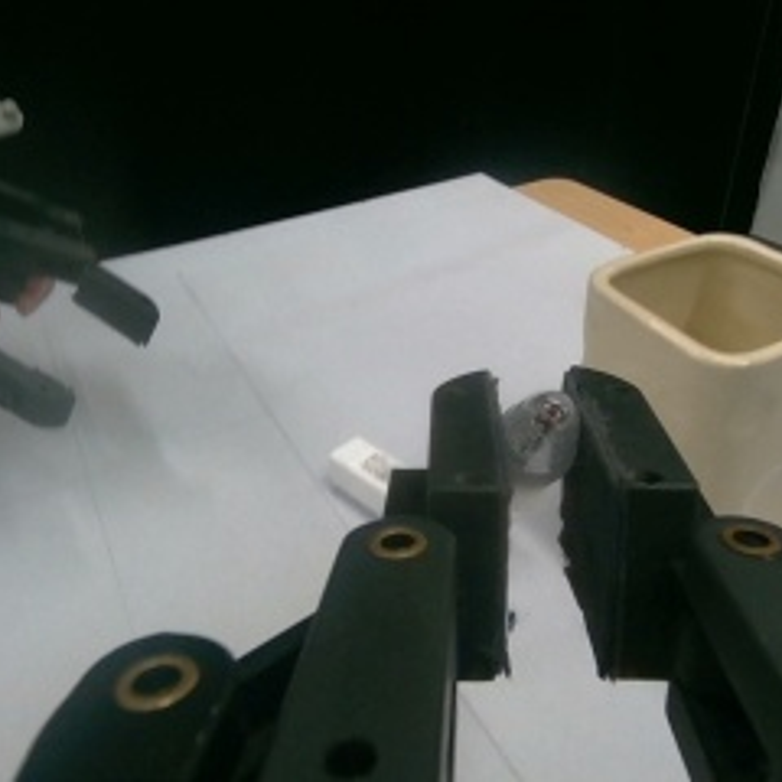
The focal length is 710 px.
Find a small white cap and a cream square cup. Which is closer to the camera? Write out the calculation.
Small white cap: pixel (360, 467), depth ~ 31.2 cm
Cream square cup: pixel (731, 369), depth ~ 21.8 cm
Depths: 21.8 < 31.2
Closer: cream square cup
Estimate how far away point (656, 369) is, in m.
0.238
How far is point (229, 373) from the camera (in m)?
0.410
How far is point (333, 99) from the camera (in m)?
0.909
